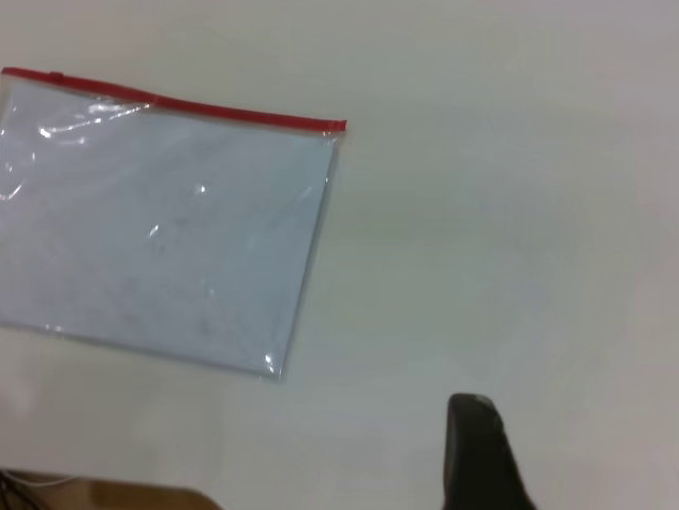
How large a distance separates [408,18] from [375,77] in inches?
2.87

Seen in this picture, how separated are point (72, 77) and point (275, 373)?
1.161 ft

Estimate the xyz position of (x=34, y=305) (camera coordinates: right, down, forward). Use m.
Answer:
(-0.256, 0.042, 0.550)

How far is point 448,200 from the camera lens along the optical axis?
55.6 centimetres

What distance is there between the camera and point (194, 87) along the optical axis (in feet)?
2.037

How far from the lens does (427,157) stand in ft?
1.882

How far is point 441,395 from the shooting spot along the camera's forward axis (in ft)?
1.628

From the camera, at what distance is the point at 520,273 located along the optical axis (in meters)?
0.527

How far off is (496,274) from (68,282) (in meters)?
0.358

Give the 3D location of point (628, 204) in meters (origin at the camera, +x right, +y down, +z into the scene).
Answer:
(0.236, -0.041, 0.542)

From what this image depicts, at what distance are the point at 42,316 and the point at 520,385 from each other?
391mm

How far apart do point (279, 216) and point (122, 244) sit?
0.137 metres

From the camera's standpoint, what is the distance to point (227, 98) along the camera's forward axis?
613 mm

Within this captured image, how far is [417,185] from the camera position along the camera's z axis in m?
0.564

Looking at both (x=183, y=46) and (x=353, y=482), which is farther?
(x=183, y=46)

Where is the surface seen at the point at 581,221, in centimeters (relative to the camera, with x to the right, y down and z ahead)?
(19.8, -2.7, 53.9)

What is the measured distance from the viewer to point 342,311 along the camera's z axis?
0.527 meters

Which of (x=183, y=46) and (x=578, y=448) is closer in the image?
(x=578, y=448)

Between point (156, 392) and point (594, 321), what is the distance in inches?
13.63

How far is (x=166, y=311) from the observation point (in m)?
0.539
